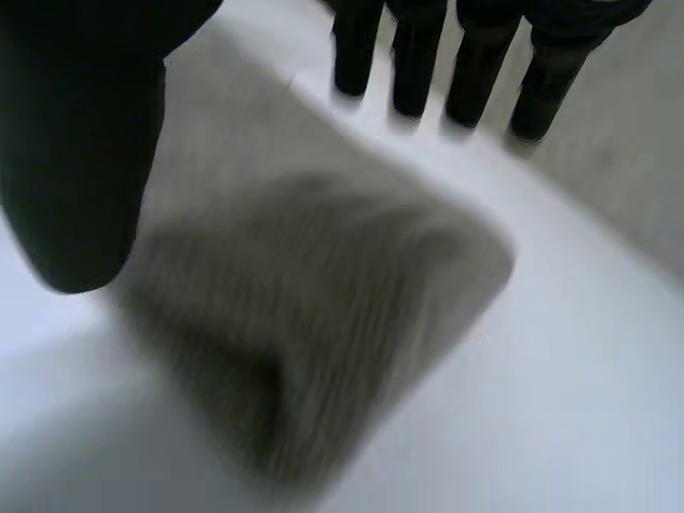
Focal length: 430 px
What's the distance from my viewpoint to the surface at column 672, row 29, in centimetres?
Its depth is about 50.9 centimetres.
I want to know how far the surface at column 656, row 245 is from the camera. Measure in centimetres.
Its depth is about 56.7 centimetres.
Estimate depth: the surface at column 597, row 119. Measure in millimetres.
574 millimetres.
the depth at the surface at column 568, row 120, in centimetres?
It's 59.4 centimetres away.
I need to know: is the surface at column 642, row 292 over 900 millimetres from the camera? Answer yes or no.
no
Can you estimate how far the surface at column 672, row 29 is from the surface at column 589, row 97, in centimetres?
About 10.6 centimetres.
